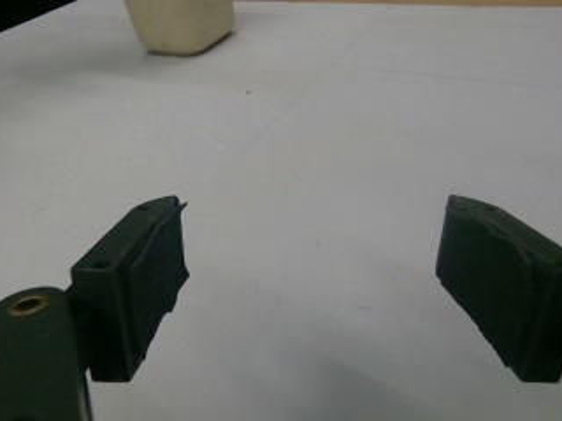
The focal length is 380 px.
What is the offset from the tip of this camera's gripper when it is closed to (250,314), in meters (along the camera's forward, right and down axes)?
(0.038, -0.021, 0.035)

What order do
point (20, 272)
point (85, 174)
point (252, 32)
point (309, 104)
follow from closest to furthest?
point (20, 272)
point (85, 174)
point (309, 104)
point (252, 32)

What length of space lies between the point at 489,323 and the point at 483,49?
275 mm

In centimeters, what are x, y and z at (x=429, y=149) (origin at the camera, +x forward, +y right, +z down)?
(21.1, 8.2, -3.3)

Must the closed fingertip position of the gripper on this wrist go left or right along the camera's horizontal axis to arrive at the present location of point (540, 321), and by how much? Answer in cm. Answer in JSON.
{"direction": "right", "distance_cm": 3.8}

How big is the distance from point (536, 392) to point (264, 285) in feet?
0.33

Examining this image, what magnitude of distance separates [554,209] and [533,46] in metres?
0.18

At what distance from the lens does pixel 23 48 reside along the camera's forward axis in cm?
45.5

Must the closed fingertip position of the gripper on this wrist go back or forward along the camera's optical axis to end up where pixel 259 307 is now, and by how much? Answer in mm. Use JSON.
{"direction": "forward", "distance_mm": 40}

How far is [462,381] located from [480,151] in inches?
5.05

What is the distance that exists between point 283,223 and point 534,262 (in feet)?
0.41

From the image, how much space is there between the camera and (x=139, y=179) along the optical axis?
0.23 metres

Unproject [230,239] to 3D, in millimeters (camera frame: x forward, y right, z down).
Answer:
(182, -24, 14)

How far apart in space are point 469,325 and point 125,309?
0.391ft

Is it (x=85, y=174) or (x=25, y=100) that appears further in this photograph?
(x=25, y=100)

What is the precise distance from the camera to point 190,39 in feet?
1.13

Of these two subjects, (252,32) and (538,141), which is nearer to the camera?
(538,141)

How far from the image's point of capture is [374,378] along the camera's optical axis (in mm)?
127

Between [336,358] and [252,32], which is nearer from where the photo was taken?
[336,358]

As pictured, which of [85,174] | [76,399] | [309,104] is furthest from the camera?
[309,104]

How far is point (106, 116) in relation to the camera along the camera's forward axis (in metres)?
0.29

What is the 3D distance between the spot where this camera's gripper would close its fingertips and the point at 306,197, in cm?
8.5

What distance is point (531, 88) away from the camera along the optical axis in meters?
0.24

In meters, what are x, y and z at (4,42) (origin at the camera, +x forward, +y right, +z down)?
(0.482, -0.353, -0.214)

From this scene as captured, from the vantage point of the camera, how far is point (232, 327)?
0.15 m

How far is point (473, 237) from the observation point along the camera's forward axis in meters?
0.09

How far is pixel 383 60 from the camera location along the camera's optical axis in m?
0.30
